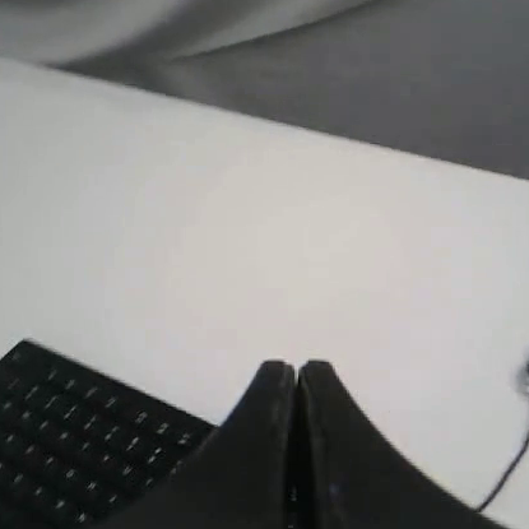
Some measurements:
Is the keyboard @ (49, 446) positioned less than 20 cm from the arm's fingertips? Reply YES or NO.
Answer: NO
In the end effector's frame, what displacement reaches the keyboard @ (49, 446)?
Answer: left 16.0 cm / down 19.2 cm / forward 25.8 cm
